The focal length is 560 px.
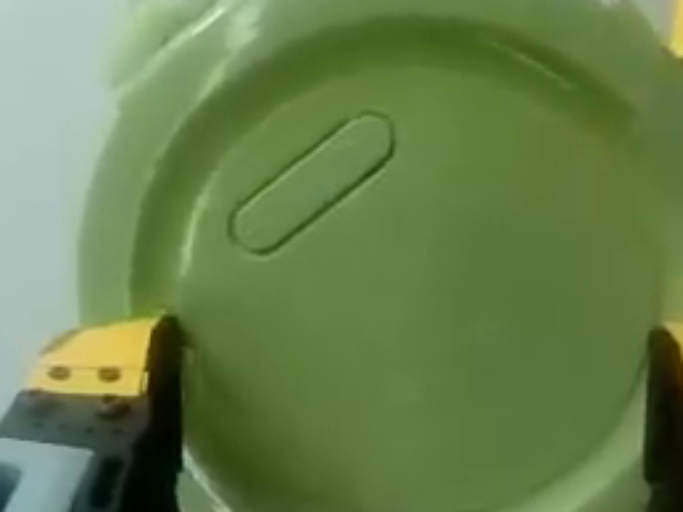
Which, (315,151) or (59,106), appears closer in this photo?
(315,151)

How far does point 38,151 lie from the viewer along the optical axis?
0.212m

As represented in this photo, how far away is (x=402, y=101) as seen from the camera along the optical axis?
0.117m

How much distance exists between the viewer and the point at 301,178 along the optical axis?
0.123 meters

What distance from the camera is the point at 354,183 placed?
121 mm

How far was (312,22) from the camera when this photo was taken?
11.3 centimetres

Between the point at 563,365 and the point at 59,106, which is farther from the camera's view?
the point at 59,106

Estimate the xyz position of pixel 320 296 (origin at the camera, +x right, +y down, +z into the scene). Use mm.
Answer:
(-5, 9, 126)

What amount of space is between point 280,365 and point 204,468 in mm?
37

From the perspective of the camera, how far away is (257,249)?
0.413 feet

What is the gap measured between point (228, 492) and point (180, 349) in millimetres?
40

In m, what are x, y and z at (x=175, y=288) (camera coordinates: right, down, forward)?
(-0.039, 0.009, 0.129)

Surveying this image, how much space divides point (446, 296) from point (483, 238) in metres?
0.015

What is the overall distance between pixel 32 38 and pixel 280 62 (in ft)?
0.528

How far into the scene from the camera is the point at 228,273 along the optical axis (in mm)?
127

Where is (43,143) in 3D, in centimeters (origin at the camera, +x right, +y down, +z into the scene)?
(-12.8, -3.9, 21.1)

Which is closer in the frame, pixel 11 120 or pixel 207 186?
pixel 207 186

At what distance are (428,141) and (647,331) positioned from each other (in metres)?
0.068

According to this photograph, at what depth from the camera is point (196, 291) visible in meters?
0.128

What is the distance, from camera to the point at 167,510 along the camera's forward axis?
8.5 cm

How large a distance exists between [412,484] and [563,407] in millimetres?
39
